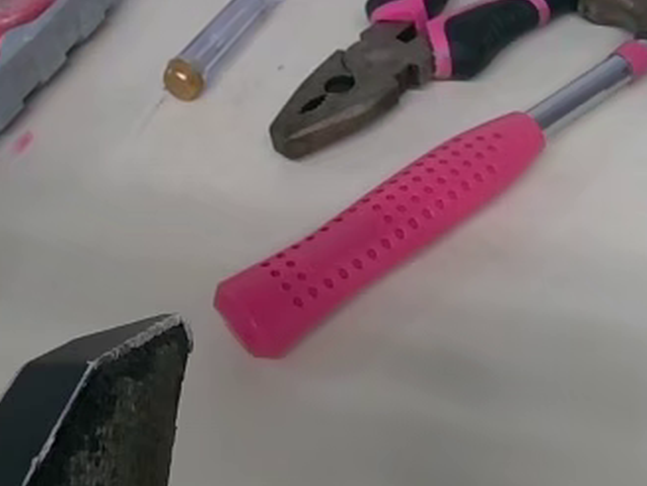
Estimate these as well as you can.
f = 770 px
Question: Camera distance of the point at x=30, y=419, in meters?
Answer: 0.066 m

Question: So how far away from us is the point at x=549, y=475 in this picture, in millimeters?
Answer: 155 mm

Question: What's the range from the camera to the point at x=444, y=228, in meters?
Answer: 0.205 m

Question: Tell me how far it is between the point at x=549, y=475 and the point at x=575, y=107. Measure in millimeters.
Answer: 119 mm

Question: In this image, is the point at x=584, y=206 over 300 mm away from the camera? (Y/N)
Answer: N

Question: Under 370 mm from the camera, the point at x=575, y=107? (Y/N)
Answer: Y

